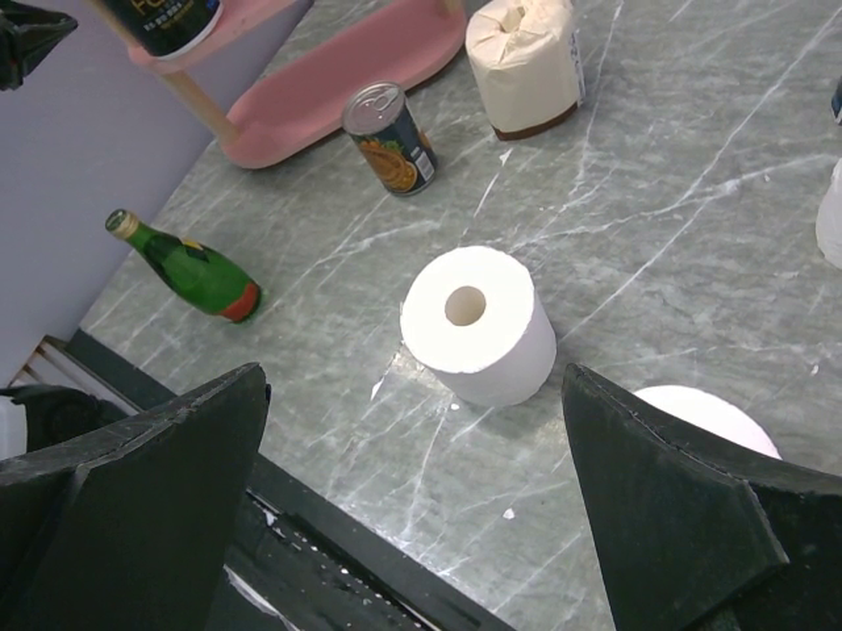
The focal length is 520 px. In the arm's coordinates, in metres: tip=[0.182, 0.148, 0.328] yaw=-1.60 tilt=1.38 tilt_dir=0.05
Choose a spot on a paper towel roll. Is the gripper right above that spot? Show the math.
Paper towel roll: at (474, 325)
Where the gripper would land: (574, 510)
Offset right in the image ≈ -0.047 m
Offset up in the image ≈ 0.126 m
Image right, in the arm's axes = (cos(yaw), sin(yaw)) = (cos(-1.60), sin(-1.60)) = (-0.029, -1.000)
Image up, in the arm's axes = (-sin(yaw), cos(yaw)) = (1.000, -0.029)
Move = offset right × image right + offset up × image up = -0.047 × (-0.029, -1.000) + 0.126 × (1.000, -0.029) = (0.127, 0.043) m
Target = tip + move = (0.182, 0.148) + (0.127, 0.043) = (0.309, 0.191) m
Distance to move = √(0.127² + 0.043²) = 0.134 m
Lined up (within 0.02 m)? 0.134 ≥ 0.02, so no
